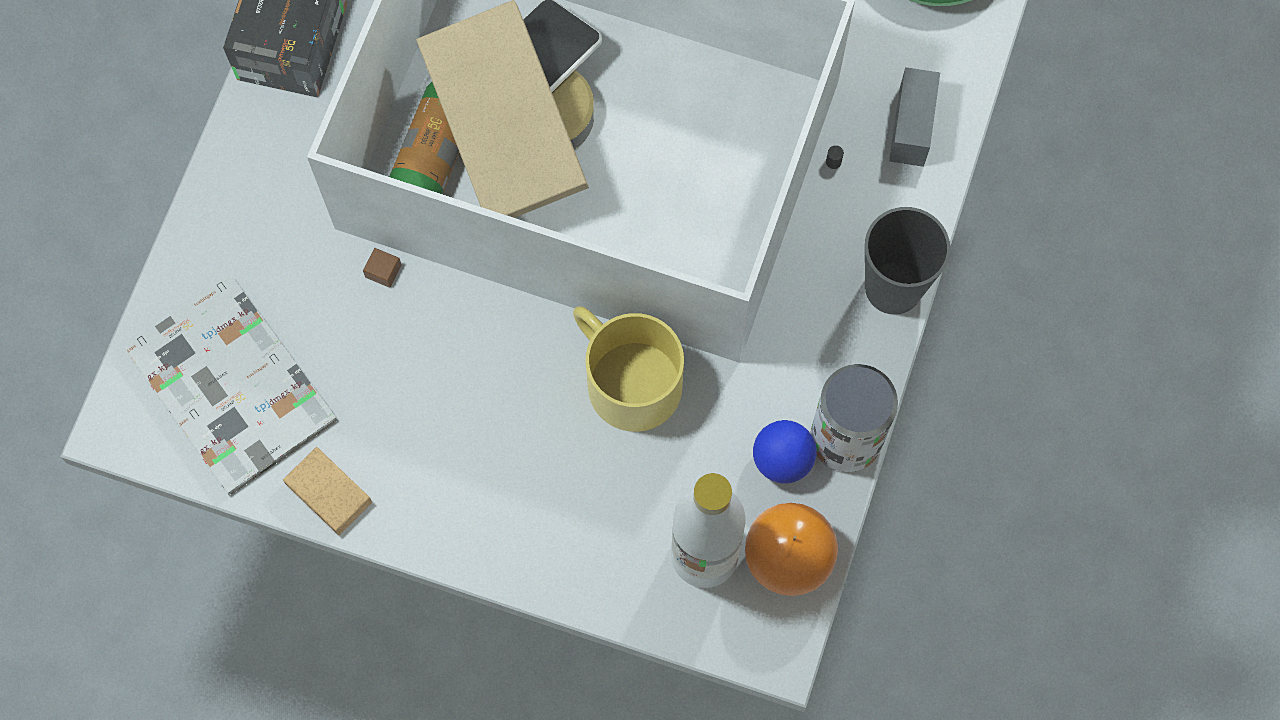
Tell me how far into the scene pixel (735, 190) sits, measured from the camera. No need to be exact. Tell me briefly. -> About 1.9 m from the camera.
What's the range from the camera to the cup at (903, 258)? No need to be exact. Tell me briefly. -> Estimated at 1.9 m.
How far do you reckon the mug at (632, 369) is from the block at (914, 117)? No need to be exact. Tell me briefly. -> 0.4 m or so.
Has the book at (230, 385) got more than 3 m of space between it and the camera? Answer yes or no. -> no
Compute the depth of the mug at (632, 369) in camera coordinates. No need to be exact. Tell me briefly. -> Approximately 1.9 m.
